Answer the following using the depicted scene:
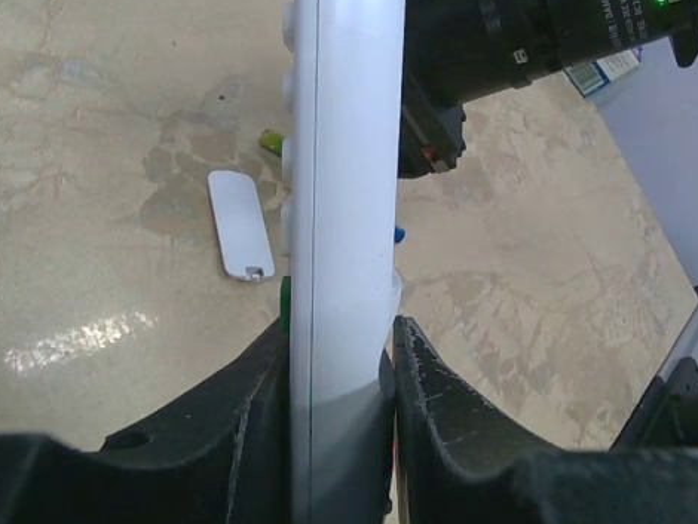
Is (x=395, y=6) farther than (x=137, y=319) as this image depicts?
No

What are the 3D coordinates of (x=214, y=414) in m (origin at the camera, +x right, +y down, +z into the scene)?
(-0.019, 0.022, 0.086)

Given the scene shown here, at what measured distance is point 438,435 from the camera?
76 mm

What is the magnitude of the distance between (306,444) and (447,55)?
7.10 inches

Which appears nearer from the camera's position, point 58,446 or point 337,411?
point 58,446

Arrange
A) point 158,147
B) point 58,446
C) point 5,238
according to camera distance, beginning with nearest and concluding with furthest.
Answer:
point 58,446, point 5,238, point 158,147

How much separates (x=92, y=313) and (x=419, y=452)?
20.4 centimetres

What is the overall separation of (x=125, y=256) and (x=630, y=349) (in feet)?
1.485

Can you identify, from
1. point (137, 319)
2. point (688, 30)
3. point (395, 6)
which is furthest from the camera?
point (137, 319)

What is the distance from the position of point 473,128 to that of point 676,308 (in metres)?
0.342

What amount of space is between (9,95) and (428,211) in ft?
0.840

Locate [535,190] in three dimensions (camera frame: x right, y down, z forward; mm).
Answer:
(170, -65, 517)

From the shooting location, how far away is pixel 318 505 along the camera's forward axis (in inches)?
4.08

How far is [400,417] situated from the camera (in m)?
0.094

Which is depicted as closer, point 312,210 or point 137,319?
point 312,210

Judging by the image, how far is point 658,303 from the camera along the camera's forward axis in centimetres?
60.1

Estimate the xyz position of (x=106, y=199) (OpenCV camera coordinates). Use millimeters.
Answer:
(-107, -28, 260)

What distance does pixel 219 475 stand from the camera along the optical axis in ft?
0.214

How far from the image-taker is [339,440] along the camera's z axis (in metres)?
0.103

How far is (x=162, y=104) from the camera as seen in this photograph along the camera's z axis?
0.296 metres

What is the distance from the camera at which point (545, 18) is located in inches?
8.47

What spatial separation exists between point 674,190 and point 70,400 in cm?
71.9

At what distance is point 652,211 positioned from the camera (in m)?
0.720
